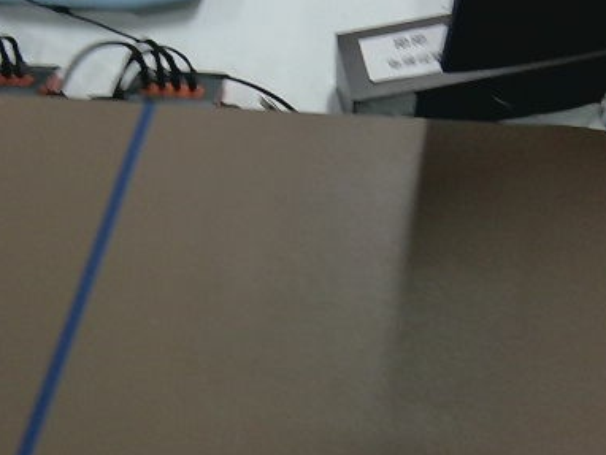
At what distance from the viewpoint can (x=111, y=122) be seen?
1.676 feet

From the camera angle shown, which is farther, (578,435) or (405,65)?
(405,65)

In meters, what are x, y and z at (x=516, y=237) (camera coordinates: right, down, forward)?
(0.134, 0.006, 0.475)

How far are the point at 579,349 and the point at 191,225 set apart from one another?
249mm

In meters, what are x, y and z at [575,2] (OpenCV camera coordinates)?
(0.187, -0.155, 0.522)

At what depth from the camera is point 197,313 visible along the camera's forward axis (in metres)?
0.45

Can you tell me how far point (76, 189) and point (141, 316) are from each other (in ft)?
0.34

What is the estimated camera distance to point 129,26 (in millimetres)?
660

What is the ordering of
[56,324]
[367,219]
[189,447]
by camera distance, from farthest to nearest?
[367,219] > [56,324] > [189,447]

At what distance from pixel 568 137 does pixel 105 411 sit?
35.0 cm

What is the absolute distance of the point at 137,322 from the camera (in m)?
0.45

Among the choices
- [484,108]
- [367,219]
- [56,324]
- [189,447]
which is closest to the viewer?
[189,447]

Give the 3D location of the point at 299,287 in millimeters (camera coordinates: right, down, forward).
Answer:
(-3, 38, 457)

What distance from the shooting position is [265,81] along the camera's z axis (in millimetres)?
627

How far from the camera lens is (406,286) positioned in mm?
459

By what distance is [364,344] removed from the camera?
17.40 inches

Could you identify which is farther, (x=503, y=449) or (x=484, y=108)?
(x=484, y=108)

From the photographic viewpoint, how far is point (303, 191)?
0.49 metres

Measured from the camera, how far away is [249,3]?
67.3 cm

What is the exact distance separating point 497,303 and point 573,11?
0.22 m

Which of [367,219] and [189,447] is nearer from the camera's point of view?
[189,447]

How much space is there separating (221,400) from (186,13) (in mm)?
385

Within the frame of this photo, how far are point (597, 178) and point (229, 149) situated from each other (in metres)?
0.24
